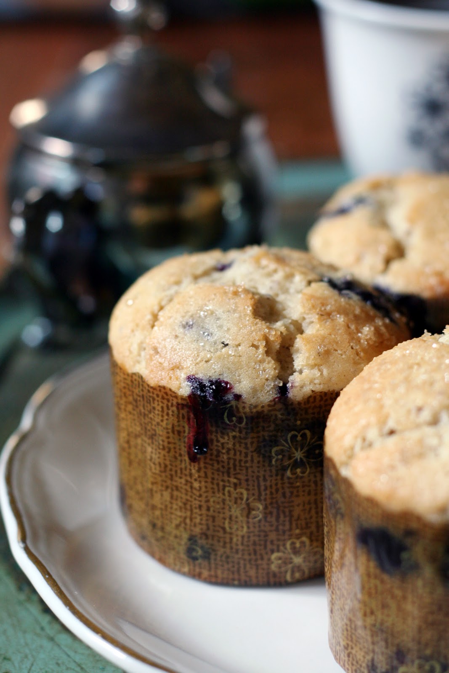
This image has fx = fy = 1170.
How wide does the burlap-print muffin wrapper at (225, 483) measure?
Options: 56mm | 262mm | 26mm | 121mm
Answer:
56mm
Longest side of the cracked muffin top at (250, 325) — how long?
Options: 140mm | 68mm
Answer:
68mm
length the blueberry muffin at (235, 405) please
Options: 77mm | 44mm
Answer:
77mm
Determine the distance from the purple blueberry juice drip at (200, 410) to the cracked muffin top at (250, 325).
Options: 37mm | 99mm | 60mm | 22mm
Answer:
22mm
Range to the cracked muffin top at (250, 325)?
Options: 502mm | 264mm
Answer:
264mm
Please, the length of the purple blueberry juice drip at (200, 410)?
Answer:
19mm
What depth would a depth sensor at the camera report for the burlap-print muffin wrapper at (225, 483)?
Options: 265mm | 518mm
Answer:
265mm
